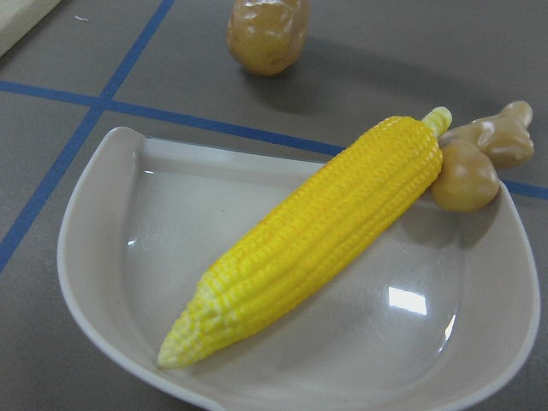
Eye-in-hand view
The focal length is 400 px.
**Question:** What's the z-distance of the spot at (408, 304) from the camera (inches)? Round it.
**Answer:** 9 inches

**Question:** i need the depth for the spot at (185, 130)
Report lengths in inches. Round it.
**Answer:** 11 inches

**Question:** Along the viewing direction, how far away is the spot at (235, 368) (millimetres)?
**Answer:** 194 millimetres

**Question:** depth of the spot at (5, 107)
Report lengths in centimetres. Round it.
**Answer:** 28 centimetres

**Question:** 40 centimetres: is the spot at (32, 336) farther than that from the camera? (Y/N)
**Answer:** N

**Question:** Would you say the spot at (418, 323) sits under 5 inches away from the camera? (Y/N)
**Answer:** N

